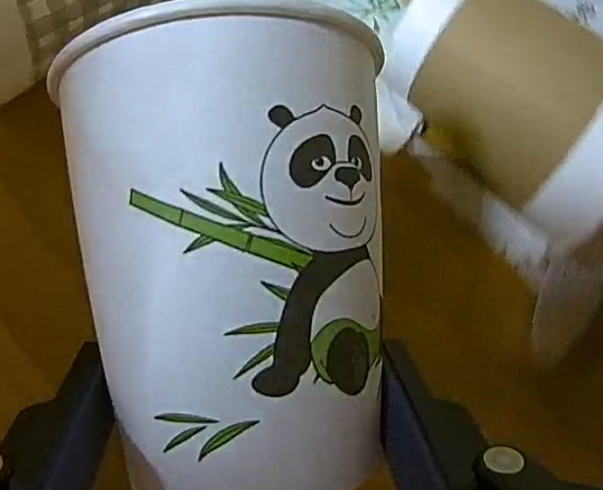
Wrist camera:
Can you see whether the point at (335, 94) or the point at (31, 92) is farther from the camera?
point at (31, 92)
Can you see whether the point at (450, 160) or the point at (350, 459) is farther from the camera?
point at (450, 160)
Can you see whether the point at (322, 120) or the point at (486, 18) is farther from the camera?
point at (486, 18)
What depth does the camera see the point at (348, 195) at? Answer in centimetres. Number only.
9
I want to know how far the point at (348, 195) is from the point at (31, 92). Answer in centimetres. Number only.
14
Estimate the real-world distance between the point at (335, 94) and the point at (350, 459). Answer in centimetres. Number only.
6
